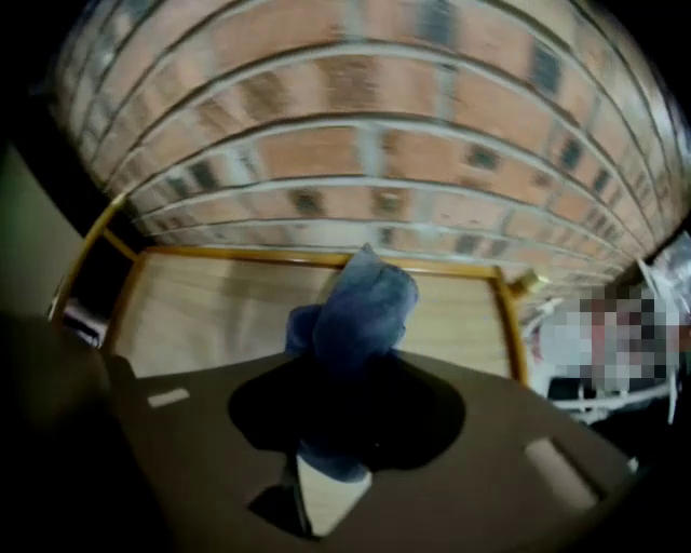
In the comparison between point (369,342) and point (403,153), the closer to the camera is point (369,342).
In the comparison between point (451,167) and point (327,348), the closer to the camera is point (327,348).
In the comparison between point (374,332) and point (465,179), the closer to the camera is point (374,332).
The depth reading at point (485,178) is 132 millimeters.
